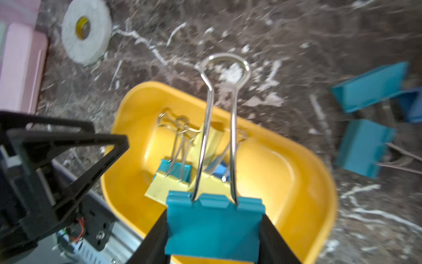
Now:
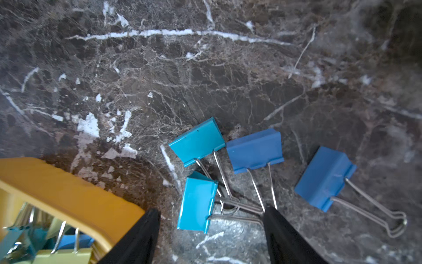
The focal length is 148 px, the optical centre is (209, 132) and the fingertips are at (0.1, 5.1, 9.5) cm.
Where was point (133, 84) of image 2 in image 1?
[286, 35]
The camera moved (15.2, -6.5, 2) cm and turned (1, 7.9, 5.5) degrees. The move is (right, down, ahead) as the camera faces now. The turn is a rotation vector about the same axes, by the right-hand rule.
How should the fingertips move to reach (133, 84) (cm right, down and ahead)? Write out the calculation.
Same point in image 1: (286, 35)
Lens distortion: small
Without the rotation = (286, 35) rotated by (-1, -7.9, -5.5) degrees = (252, 38)
Shift in x = 252 - 133 = 119 px
Pixels from centre = 252 - 209 = 43 px
Depth = (focal length * move right - pixels from centre * move ahead) / shift = (148 * 15.2 - 43 * 2) / 119 = (2249.6 - 86) / 119 = 2163.6 / 119 = 18.2 cm
Right of the camera: about -9.2 cm
Down from the camera: about -5.5 cm
Offset = (right, down, depth) - fingertips = (-9.2, -5.5, 18.2) - (0.1, 5.1, 9.5) = (-9.3, -10.6, 8.7) cm
Is that point where the fingertips would close? no
